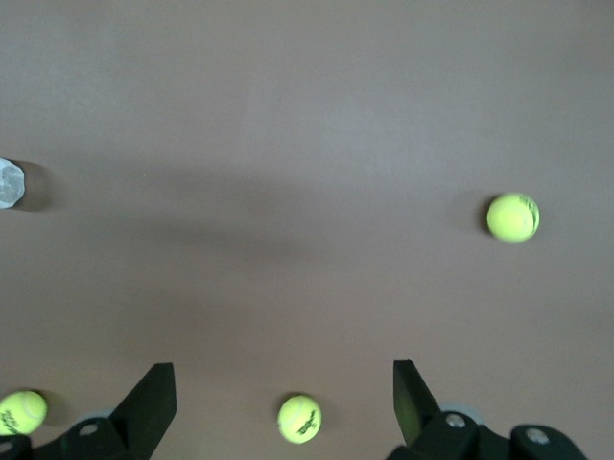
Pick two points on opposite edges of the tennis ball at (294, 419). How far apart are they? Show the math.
Real size ≈ 6.9 cm
Opposite edges: (277, 419), (320, 419)
Apparent size = 320 - 277 = 43 px
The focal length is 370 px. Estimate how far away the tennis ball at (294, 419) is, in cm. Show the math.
Distance = focal length × real size / apparent size = 370 × 6.9 / 43 = 59.4 cm
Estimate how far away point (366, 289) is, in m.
0.590
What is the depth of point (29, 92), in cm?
54.0
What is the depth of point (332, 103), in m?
0.535
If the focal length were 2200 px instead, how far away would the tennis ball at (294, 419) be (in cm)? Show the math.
Distance = focal length × real size / apparent size = 2200 × 6.9 / 43 = 353.0 cm
